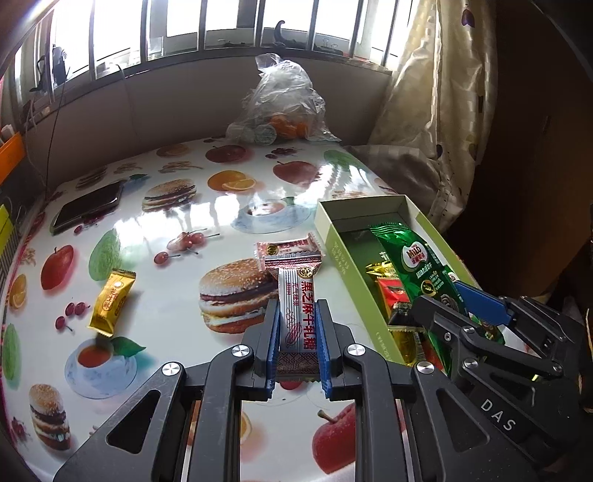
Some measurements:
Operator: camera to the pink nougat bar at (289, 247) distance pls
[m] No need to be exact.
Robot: 0.25 m
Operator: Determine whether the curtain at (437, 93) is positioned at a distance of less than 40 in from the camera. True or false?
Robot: True
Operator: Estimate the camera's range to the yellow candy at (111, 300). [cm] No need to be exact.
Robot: 17 cm
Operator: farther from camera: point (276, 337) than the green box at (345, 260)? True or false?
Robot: False
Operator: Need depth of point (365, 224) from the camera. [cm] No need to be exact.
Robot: 30 cm
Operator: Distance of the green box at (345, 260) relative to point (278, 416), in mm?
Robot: 161 mm
